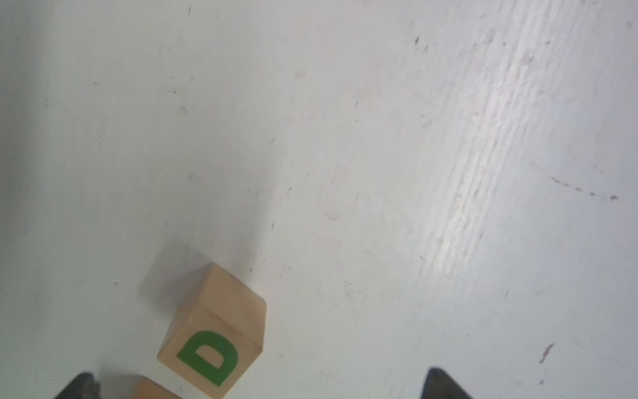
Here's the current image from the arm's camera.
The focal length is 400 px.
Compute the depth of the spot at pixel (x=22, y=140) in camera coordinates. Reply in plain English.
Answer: It's 5.8 inches away.
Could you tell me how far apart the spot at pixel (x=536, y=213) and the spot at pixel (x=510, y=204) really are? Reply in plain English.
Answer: About 0.4 inches, straight-line.
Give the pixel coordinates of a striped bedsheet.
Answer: I can't find the striped bedsheet in this picture.
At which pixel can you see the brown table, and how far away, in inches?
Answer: I can't tell, because I don't see any brown table.
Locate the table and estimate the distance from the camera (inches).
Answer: (x=377, y=88), 6.0 inches
